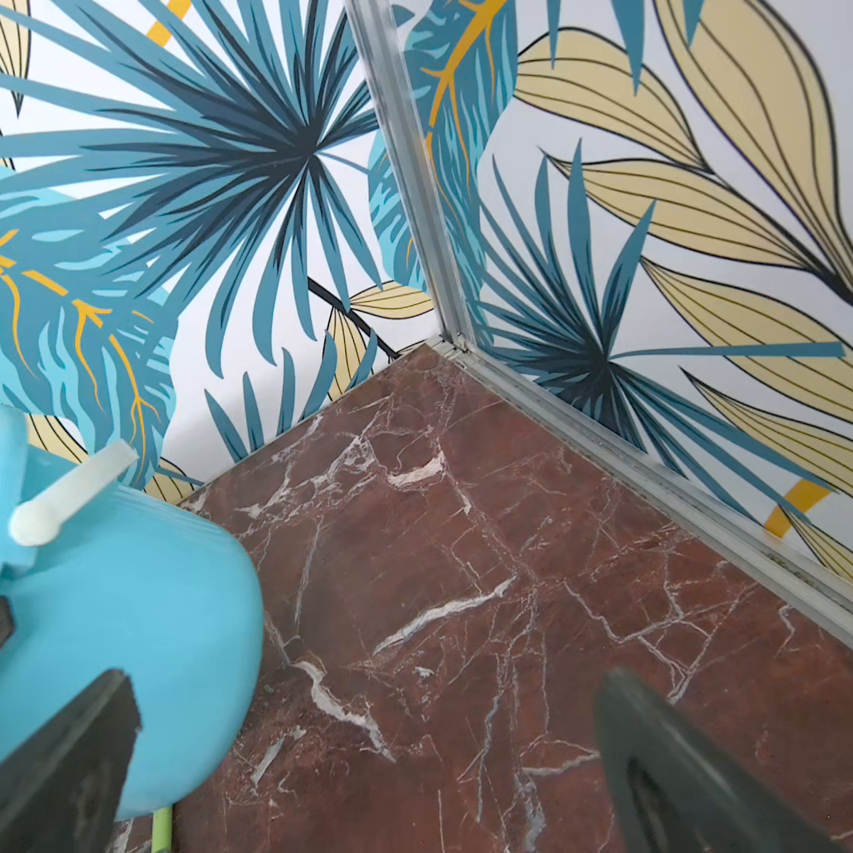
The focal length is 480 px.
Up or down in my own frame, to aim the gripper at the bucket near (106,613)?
Down.
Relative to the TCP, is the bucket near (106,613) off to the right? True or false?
False.
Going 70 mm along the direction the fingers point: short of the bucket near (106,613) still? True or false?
True.
